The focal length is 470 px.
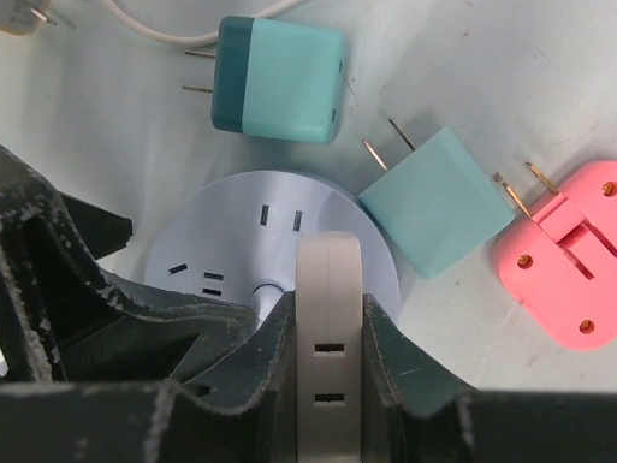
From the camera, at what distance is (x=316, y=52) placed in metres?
0.168

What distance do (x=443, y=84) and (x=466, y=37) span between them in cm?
1.9

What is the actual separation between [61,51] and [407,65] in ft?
0.485

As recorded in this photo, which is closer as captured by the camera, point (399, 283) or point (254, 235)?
point (254, 235)

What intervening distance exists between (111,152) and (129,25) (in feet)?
0.176

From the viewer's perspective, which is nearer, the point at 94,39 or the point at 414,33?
the point at 414,33

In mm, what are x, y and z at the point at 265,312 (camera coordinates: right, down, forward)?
(-16, 31, 181)

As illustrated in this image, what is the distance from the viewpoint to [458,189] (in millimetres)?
165

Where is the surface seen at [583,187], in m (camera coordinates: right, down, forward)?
(0.102, -0.017, 0.169)

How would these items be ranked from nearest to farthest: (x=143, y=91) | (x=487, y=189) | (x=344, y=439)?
(x=344, y=439), (x=487, y=189), (x=143, y=91)

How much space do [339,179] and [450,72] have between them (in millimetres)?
61

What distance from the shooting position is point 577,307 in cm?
17.4

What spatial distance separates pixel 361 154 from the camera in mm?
195

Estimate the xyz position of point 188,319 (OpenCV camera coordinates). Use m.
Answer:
(-0.035, 0.026, 0.138)

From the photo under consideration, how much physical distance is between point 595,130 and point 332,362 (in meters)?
0.144

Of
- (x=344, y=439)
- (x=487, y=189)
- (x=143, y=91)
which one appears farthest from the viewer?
(x=143, y=91)

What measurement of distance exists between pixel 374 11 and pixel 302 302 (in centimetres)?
12.8

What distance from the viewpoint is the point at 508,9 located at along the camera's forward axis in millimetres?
177

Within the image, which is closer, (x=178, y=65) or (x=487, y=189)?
(x=487, y=189)

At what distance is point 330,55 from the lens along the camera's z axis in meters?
0.168

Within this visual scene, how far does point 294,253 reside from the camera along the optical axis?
0.176 metres

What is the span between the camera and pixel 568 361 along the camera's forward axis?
193mm

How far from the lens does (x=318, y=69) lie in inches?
6.66
